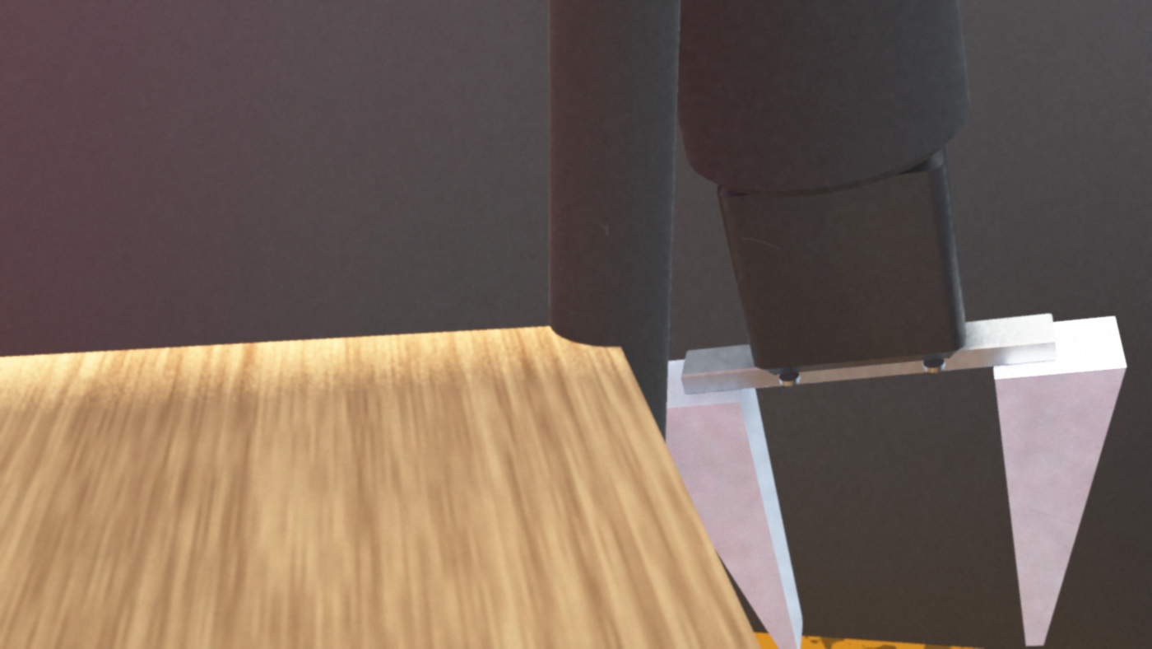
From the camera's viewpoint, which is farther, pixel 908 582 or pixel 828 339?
pixel 908 582

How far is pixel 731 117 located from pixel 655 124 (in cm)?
6.5

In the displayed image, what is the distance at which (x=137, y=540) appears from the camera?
18.4 cm

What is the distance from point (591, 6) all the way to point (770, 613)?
0.708 feet

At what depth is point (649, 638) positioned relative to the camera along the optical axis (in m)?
0.165

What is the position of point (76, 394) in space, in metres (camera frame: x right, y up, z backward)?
(-0.079, -0.011, -0.225)

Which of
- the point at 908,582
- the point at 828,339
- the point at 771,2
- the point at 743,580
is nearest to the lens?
the point at 771,2

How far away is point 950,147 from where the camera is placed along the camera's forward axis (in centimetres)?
51.9

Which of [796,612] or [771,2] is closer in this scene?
[771,2]

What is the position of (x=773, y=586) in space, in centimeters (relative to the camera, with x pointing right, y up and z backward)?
(5.3, -7.0, -38.1)

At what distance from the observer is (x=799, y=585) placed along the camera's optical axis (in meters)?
0.597

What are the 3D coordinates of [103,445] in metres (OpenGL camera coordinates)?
(-0.070, -0.018, -0.209)

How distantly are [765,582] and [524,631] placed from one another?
22.4 cm

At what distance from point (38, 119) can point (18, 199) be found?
36mm

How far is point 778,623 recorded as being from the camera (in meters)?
0.388

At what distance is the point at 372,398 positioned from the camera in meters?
0.224

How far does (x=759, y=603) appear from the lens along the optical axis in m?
0.386

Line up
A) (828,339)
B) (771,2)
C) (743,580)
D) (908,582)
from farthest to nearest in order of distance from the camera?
(908,582) → (743,580) → (828,339) → (771,2)

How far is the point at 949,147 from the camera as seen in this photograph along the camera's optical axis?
51.9cm

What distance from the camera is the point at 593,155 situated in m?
0.230

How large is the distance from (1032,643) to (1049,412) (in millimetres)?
77

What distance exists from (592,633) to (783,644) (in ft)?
0.785
